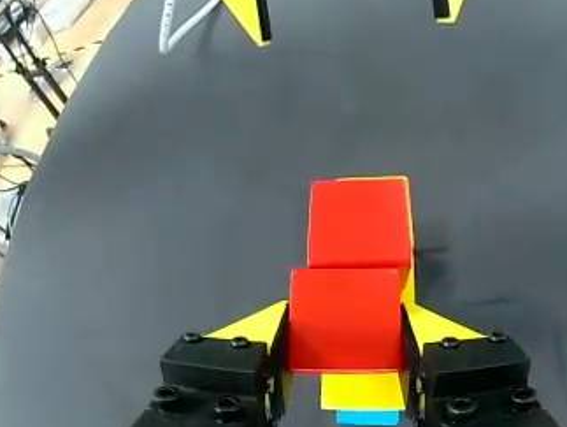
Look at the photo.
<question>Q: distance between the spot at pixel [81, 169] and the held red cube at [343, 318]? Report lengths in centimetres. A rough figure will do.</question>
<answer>32 cm</answer>
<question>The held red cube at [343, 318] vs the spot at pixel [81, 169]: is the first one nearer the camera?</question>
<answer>yes</answer>
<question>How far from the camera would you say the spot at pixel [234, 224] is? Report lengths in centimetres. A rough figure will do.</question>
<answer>26 cm</answer>
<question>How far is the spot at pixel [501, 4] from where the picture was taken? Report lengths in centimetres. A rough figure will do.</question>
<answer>31 cm</answer>
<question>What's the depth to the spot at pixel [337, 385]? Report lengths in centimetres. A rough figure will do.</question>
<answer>13 cm</answer>
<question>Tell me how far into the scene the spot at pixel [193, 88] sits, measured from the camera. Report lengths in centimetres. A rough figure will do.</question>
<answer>33 cm</answer>
